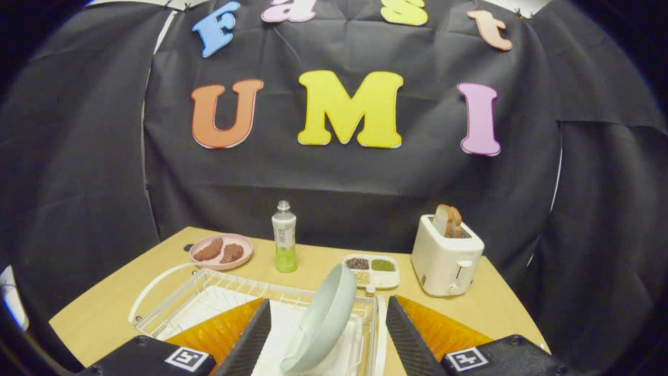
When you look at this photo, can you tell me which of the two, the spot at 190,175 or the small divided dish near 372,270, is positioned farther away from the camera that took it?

the spot at 190,175

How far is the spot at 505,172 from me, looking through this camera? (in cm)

74.1 centimetres

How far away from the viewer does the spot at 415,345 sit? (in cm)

7.9 centimetres

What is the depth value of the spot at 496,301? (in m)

0.444 metres

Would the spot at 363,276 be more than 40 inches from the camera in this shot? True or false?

false

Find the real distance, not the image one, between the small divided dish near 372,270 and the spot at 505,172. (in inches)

26.4 inches

